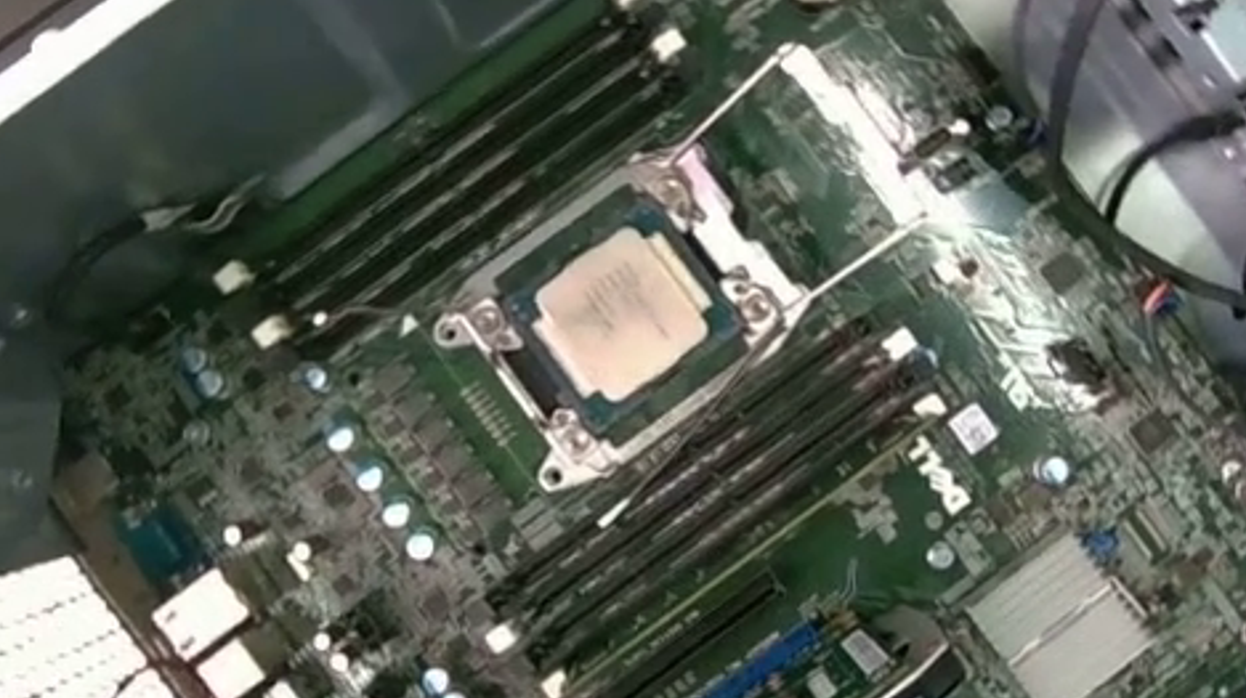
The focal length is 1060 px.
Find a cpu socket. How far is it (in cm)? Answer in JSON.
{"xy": [620, 311], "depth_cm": 32.3}
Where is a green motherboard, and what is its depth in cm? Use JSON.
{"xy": [692, 383], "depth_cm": 33.0}
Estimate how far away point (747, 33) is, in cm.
33.5
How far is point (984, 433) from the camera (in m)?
0.333
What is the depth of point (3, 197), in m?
0.213
